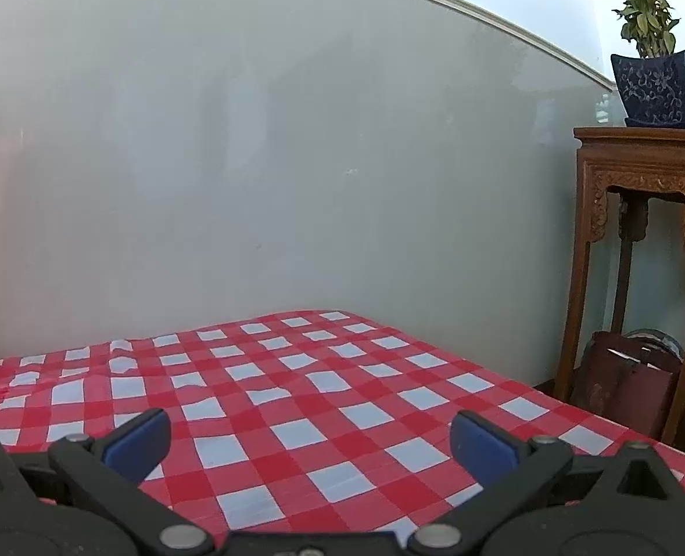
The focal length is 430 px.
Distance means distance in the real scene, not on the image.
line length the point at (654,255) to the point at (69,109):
1334 millimeters
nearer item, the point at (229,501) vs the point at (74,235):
the point at (229,501)
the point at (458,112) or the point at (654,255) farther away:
the point at (654,255)
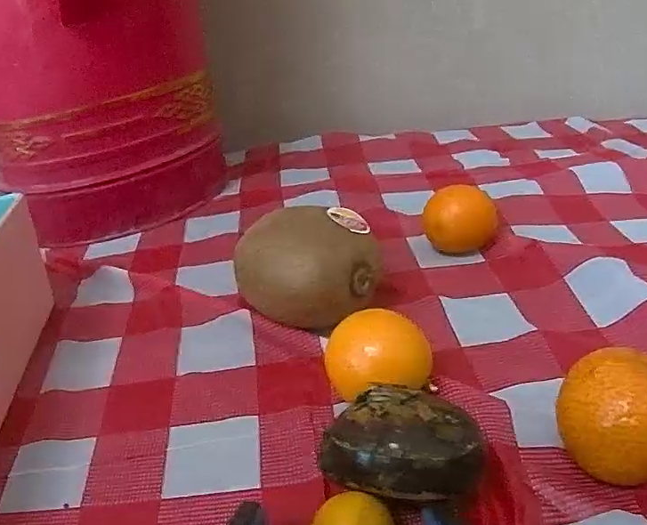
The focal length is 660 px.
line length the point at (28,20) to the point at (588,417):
331 millimeters
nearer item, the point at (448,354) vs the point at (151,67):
the point at (448,354)
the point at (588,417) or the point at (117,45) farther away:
the point at (117,45)
